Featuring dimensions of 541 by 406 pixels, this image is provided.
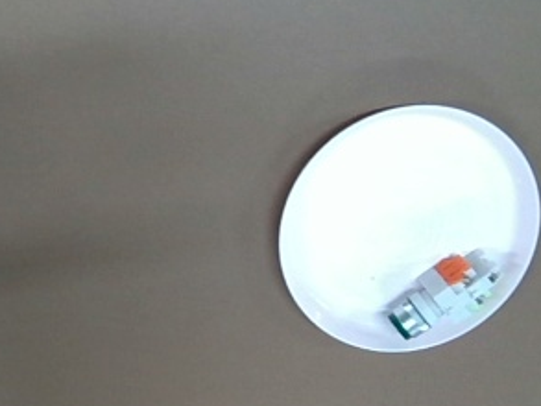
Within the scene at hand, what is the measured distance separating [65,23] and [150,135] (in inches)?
3.64

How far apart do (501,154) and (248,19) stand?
19.9cm

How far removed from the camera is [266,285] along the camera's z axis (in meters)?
0.542

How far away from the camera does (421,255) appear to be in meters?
0.549

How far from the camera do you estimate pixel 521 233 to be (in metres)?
0.544

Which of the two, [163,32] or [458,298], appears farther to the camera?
[458,298]

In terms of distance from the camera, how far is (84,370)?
54.2cm

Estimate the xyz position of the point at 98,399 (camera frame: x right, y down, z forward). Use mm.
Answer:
(-138, 158, 551)

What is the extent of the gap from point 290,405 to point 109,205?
0.721ft

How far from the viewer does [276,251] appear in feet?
1.757

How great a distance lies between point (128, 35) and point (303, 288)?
218 mm

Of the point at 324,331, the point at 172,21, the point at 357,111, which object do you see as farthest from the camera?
the point at 324,331

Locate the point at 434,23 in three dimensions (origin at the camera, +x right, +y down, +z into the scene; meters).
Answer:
(0.106, -0.117, 0.506)

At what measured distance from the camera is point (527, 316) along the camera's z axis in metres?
0.577

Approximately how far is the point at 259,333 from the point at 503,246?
0.190m

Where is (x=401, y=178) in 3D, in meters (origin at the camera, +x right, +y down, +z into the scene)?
(0.091, -0.016, 0.529)

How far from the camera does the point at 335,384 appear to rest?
574 millimetres

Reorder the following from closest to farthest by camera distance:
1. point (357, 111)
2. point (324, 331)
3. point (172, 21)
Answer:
point (172, 21), point (357, 111), point (324, 331)

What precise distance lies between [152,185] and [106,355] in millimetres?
142

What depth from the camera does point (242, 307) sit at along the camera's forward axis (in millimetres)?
545

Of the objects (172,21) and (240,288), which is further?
(240,288)

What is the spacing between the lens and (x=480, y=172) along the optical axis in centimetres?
53.5

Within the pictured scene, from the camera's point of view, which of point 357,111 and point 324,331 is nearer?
point 357,111
